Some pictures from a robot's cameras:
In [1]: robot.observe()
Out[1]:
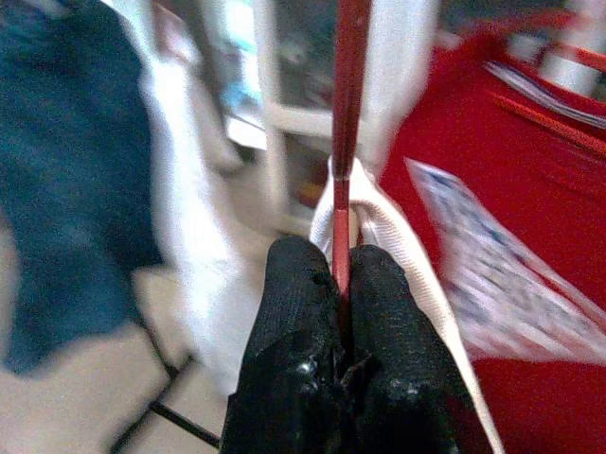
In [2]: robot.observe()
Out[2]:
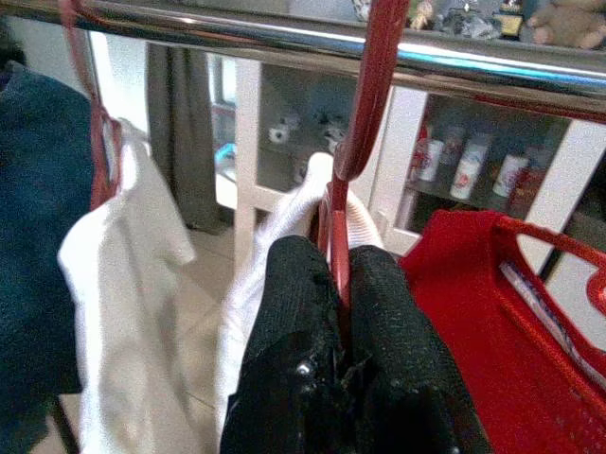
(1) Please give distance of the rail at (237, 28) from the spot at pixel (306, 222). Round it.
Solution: 10 cm
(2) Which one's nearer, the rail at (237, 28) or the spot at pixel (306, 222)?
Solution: The spot at pixel (306, 222)
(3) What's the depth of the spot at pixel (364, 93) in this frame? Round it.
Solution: 7 cm
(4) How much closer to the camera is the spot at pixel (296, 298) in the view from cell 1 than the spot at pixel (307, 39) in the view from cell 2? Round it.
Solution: 9 cm
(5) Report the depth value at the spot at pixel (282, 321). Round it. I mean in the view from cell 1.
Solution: 6 cm
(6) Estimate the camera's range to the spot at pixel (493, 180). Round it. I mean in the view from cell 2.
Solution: 81 cm
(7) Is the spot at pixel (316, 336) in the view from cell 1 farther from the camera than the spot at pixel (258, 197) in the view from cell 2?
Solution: No
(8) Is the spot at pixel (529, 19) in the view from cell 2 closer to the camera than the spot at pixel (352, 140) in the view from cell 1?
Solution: No
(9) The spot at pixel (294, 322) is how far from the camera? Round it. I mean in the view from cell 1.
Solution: 6 cm
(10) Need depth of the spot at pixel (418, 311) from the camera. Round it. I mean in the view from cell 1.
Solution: 7 cm
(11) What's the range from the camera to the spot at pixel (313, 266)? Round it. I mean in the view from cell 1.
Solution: 8 cm
